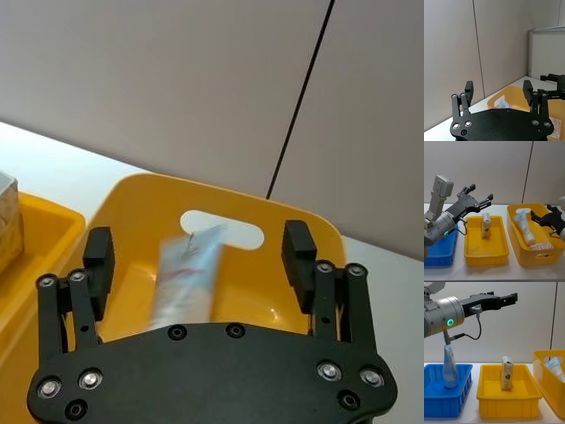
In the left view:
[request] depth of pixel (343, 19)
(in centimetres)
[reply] 41.4 centimetres
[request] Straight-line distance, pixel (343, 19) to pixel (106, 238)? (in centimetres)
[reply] 36.4 centimetres
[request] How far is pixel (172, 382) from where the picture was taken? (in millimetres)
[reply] 107 millimetres
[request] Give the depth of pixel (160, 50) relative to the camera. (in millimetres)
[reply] 483 millimetres
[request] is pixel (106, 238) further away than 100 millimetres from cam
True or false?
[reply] True
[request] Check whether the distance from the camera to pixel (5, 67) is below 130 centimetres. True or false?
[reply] True
